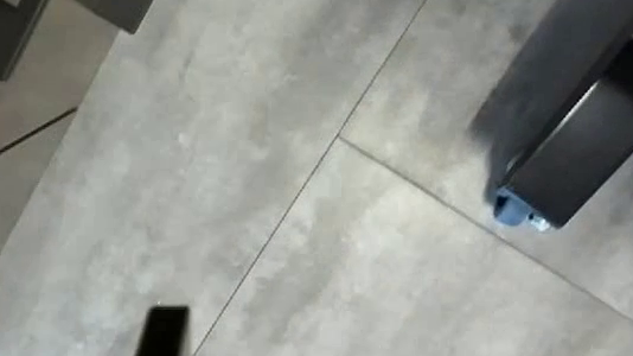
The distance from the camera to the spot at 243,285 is 1018 mm.
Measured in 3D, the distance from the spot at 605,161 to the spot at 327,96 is 297 mm.
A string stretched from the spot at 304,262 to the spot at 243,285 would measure 77 mm.
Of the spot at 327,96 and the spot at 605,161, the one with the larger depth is the spot at 327,96.
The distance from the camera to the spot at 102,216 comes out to 1005 mm.
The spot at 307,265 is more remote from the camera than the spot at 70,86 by 241 mm.
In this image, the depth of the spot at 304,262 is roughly 1008 mm.
